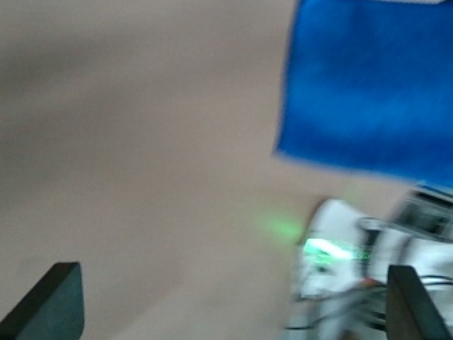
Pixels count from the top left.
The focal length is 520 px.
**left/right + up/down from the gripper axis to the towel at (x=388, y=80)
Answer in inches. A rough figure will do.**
It's 4 in to the right and 2 in up in the gripper's frame.

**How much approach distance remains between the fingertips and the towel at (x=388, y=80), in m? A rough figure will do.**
Roughly 0.23 m ahead of the tips.

